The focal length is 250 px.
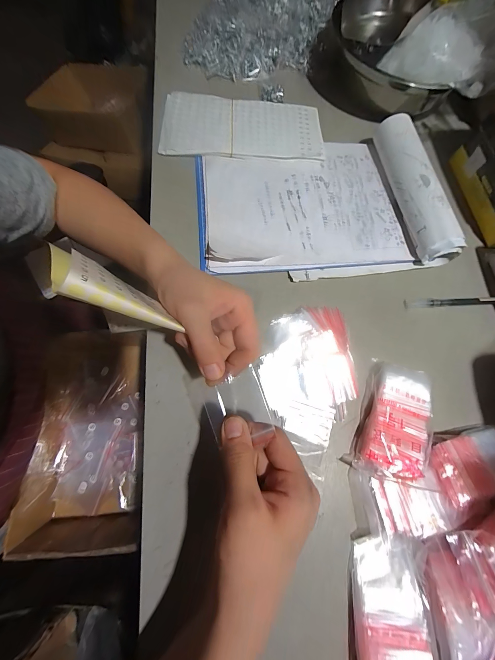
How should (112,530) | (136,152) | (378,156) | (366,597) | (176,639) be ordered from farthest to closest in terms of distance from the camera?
(136,152) > (378,156) > (112,530) > (366,597) > (176,639)

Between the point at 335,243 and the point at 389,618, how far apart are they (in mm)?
382

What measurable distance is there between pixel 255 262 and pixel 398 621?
37.0 centimetres

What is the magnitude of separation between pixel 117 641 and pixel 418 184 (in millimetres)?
973

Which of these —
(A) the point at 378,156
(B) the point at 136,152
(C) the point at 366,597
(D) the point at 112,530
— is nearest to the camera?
(C) the point at 366,597

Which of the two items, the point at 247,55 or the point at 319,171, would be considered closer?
the point at 319,171

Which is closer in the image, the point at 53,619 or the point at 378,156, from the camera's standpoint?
the point at 378,156

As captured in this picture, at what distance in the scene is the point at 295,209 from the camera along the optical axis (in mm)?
357

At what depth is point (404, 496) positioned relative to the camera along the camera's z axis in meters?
0.25

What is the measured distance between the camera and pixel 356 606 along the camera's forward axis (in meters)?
0.23

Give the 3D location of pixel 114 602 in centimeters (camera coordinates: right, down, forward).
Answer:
(-28.7, 58.7, 55.0)

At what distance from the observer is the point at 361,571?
23.6cm

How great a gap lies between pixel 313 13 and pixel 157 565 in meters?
0.84

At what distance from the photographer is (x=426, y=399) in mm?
276

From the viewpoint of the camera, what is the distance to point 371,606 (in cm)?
22.4

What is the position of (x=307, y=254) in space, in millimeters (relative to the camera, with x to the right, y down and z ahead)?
(79, -99, 332)

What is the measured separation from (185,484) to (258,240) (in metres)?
0.29

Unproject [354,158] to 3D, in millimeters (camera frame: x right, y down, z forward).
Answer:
(163, -262, 390)

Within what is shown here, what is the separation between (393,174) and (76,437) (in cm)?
58.2

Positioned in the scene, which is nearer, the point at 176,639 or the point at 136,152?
the point at 176,639

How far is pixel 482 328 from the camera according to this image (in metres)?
0.33

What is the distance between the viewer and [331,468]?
0.870 ft

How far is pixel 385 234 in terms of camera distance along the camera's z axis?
346 millimetres
